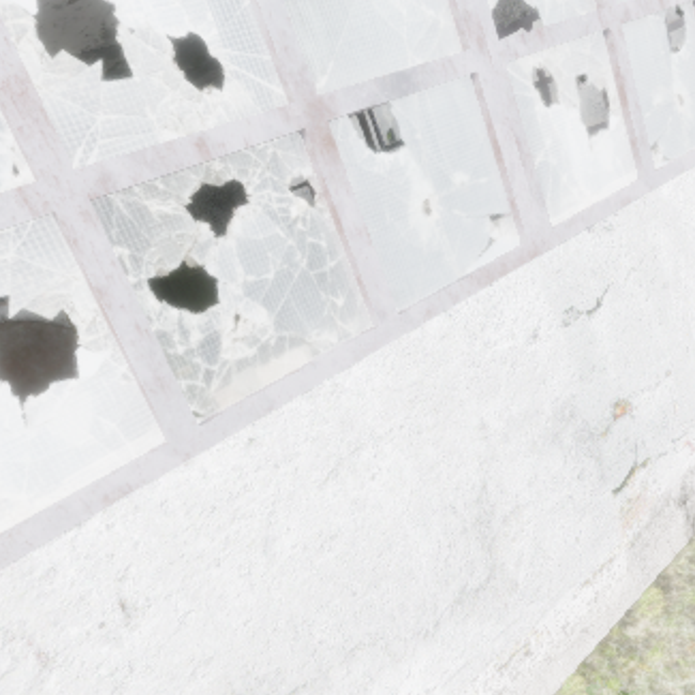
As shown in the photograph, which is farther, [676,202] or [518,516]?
[676,202]

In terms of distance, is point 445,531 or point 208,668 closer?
point 208,668

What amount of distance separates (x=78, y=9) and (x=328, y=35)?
30.2ft

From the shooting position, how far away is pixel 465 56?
4118mm

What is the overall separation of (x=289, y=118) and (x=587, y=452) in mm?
2930

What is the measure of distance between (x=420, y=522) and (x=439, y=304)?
4.11ft

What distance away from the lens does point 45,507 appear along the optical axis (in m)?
2.82

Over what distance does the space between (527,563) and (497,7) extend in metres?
13.1

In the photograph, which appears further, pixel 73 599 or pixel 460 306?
pixel 460 306

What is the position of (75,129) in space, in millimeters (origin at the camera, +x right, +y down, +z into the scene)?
(-6598, -5241, 17348)

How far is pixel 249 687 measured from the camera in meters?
3.18

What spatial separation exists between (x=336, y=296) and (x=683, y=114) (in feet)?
22.9

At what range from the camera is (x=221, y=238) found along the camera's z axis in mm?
22864

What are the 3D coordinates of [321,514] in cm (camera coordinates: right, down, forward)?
(-13, 86, 344)

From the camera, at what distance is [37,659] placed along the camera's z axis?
2.68 m

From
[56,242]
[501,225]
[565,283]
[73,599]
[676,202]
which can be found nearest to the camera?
[73,599]

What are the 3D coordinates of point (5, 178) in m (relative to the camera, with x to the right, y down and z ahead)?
(-9.32, -4.53, 19.38)

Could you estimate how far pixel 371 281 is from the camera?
3695 mm

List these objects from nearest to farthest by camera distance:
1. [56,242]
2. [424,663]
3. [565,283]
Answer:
[424,663] < [565,283] < [56,242]

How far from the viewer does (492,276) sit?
4.21 m

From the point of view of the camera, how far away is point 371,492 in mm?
3614

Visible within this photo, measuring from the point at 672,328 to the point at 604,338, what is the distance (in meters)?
0.87

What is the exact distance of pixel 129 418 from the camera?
29.7 feet
